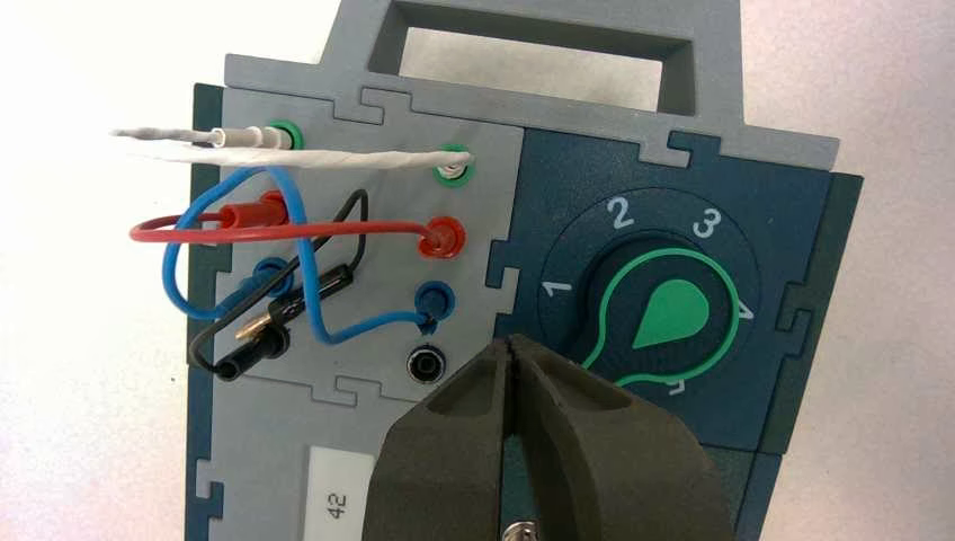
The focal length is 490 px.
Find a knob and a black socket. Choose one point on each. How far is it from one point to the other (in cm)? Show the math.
Knob: at (663, 316), depth: about 14.4 cm
Black socket: at (425, 364), depth: about 17.2 cm
Gap in the image plane: about 7.6 cm
Depth gap = 17.2 - 14.4 = 2.8 cm
Straight-line distance = sqrt(gap in the image plane^2 + depth gap^2) = sqrt(7.6^2 + 2.8^2) = 8.1 cm
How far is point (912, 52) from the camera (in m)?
0.225
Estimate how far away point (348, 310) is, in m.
0.170
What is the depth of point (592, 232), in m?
0.161
